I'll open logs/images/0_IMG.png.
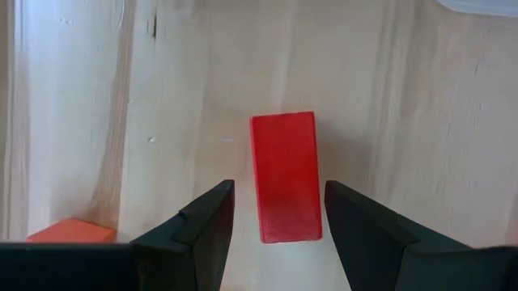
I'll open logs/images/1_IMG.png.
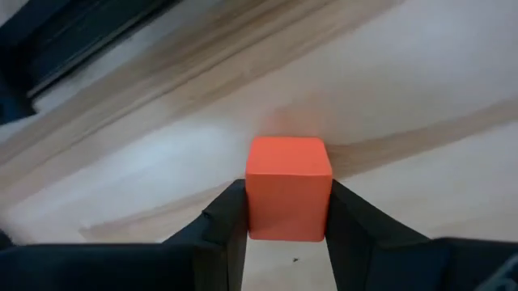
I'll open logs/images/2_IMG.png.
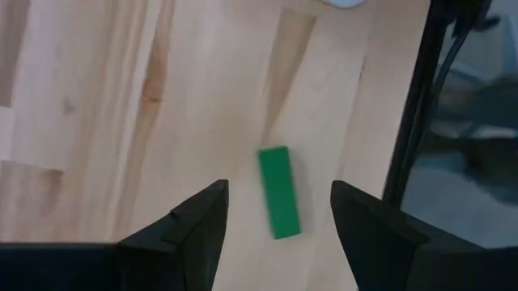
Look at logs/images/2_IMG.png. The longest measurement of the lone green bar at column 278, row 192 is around 0.078 m.
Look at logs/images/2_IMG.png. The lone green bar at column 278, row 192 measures 0.026 m across.
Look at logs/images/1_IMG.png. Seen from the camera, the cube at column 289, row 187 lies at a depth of 0.089 m.
